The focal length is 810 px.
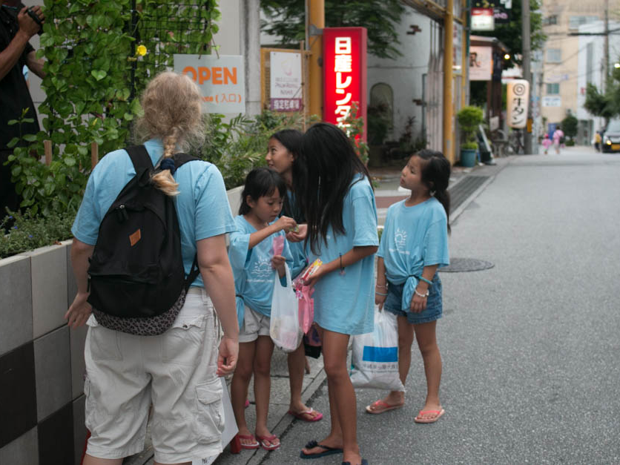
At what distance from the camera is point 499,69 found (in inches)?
1547

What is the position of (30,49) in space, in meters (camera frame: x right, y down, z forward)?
(-1.65, -1.08, 4.77)

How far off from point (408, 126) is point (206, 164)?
72.0ft

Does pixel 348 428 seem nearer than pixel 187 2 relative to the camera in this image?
Yes

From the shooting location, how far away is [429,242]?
462 centimetres

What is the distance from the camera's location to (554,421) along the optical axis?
183 inches

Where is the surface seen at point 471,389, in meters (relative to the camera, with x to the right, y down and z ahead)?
(1.05, 1.03, 5.27)

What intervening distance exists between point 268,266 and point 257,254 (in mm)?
86

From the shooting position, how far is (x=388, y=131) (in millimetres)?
24533

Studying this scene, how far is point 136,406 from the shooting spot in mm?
3056

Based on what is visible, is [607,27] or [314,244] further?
[607,27]

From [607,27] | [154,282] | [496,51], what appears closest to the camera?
[154,282]

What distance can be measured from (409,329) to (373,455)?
905 millimetres

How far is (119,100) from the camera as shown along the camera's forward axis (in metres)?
4.54

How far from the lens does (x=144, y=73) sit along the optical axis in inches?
193

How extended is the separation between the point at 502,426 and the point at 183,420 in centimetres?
226

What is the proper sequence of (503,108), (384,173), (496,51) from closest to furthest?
(384,173)
(496,51)
(503,108)

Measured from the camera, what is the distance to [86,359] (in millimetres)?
3079

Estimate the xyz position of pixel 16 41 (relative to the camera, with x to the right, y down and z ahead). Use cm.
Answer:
(-157, -102, 431)

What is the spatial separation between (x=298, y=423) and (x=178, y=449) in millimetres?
1806

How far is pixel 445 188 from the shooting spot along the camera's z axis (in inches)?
186

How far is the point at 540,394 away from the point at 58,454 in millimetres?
2969

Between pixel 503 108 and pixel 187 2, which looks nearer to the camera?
pixel 187 2
